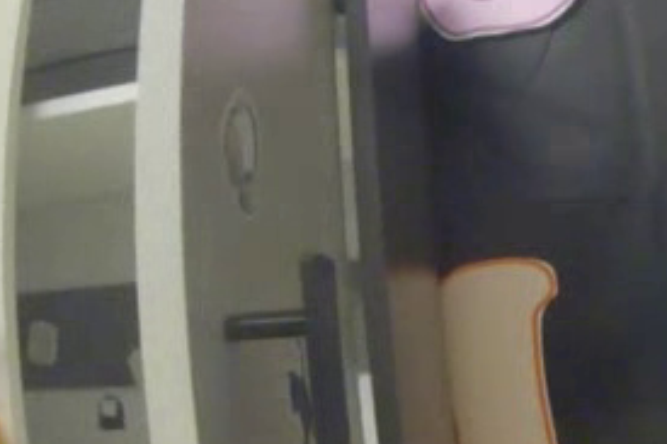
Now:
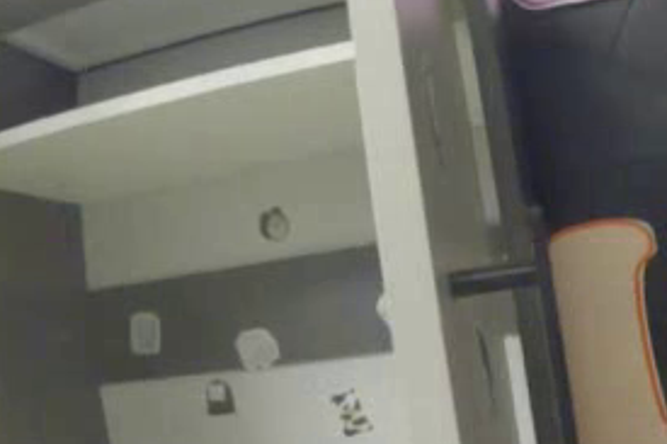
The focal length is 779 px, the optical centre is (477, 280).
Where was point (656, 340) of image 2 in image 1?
[551, 384]
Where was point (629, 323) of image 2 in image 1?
[524, 365]
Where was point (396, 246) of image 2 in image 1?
[153, 284]
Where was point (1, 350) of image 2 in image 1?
out of view
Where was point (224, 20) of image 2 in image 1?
hidden
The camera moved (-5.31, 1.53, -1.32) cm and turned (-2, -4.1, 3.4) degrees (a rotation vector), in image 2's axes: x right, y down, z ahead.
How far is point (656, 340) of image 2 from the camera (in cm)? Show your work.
Same point in image 1: (551, 384)
Lens distortion: too large to triangulate
Depth ≈ 84.7 cm
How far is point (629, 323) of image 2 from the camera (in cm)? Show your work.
Same point in image 1: (524, 365)
Lens distortion: too large to triangulate
Depth ≈ 85.0 cm
